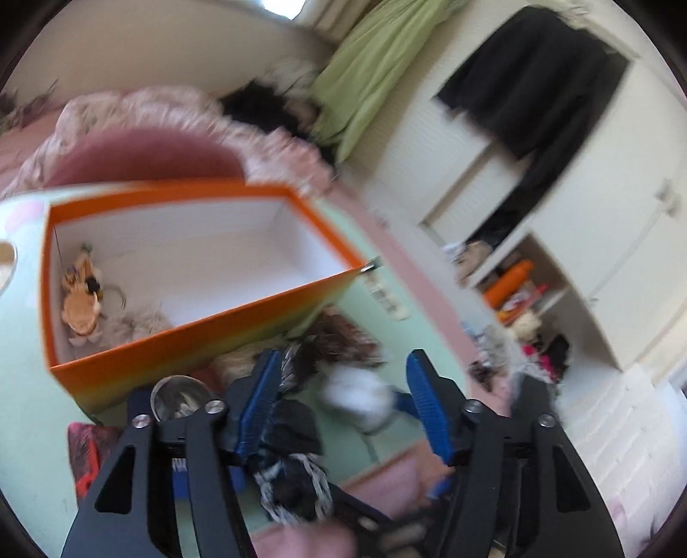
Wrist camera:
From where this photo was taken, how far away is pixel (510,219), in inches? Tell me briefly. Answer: Pixel (510,219) lies at roughly 31.9 in from the camera.
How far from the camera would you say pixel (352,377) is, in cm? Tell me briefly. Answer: Pixel (352,377) is at a depth of 17.7 cm.
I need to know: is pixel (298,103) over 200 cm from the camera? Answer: No
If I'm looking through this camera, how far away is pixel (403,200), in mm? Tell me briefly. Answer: The distance from the camera to pixel (403,200) is 1006 mm.
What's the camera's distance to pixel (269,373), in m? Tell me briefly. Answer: Measured from the camera, pixel (269,373) is 0.096 m away.
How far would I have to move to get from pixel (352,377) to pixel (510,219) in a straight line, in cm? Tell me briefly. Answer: The Euclidean distance from pixel (352,377) to pixel (510,219) measures 94.0 cm.
